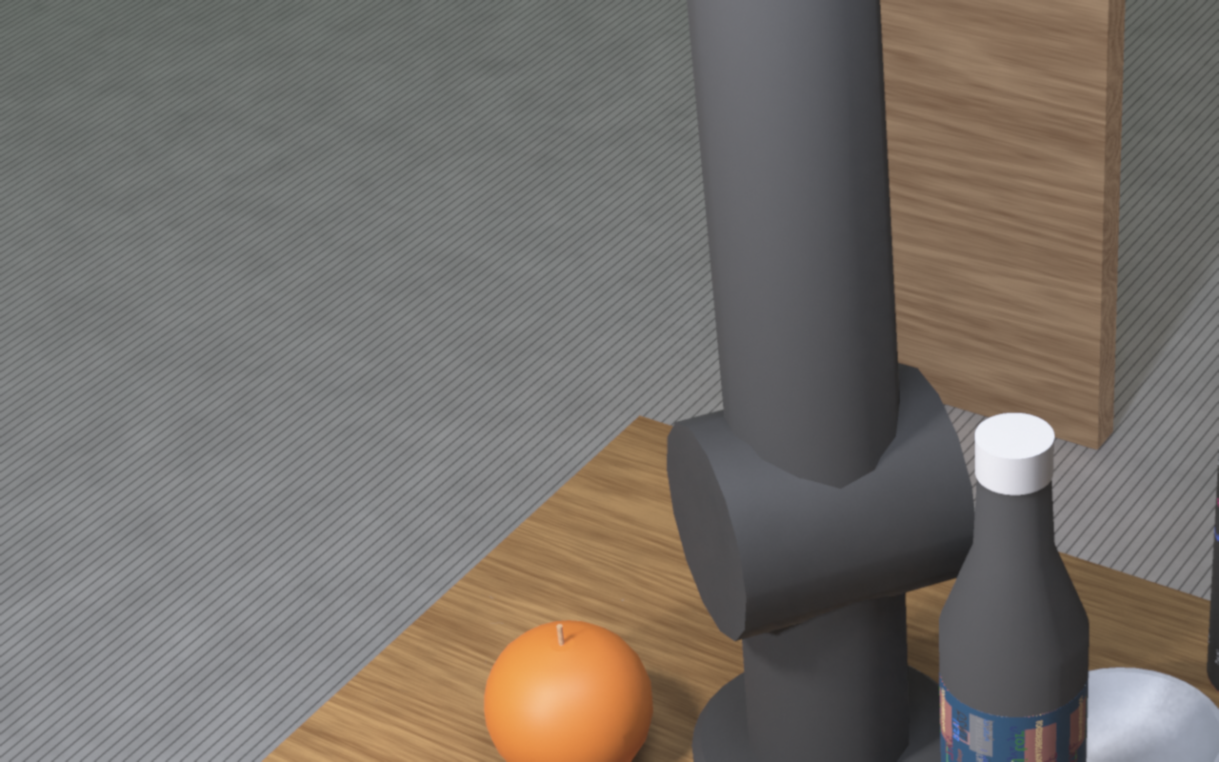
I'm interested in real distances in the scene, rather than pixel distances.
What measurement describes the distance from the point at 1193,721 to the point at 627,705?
0.256 metres

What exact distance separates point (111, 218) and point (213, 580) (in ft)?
2.302

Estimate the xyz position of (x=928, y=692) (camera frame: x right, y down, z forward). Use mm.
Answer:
(143, 140, 1211)

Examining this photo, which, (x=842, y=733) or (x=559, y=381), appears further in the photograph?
(x=559, y=381)

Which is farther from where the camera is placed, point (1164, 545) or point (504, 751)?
point (1164, 545)

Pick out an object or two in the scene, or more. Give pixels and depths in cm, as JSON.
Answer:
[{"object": "bottle", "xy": [1013, 614], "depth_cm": 105.5}]

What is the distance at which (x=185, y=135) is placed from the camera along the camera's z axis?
3186 mm

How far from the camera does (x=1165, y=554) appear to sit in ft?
7.841

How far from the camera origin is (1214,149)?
2966mm

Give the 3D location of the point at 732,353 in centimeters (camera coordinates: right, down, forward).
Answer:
(4.9, -1.1, 106.4)

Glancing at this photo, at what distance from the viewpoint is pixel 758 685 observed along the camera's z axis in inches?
45.41

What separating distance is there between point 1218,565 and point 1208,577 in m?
1.183

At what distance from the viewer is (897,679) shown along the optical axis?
1153 millimetres

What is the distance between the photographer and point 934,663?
1280 millimetres

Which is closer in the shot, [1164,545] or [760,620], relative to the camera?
[760,620]

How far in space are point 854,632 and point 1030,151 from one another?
133.3 centimetres

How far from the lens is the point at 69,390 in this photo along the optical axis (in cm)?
275.3

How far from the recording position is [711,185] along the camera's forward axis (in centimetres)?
103.0
